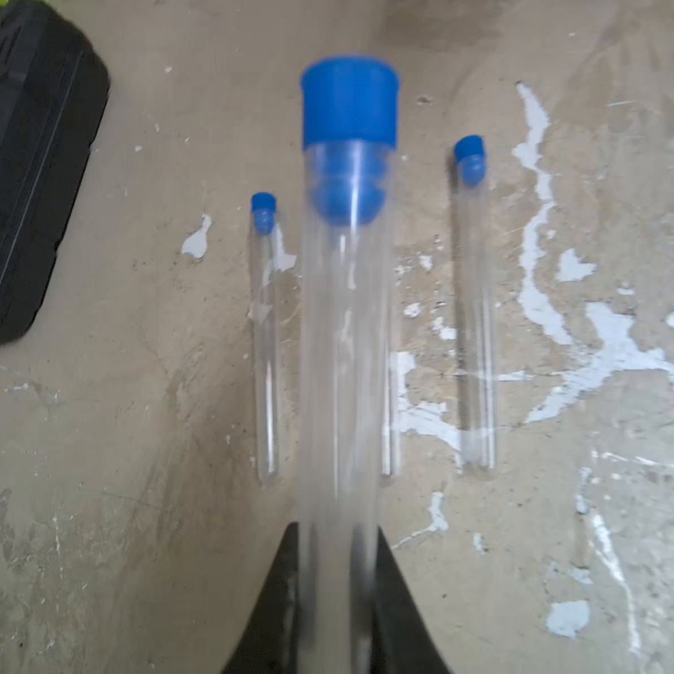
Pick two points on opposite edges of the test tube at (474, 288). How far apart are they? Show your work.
Physical span ≈ 16.0 cm
Opposite edges: (470, 135), (480, 471)
Span in the image = √((480 - 470)² + (471 - 135)²) = 336 px
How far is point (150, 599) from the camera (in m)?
0.21
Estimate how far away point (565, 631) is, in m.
0.15
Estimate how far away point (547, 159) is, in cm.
20.0
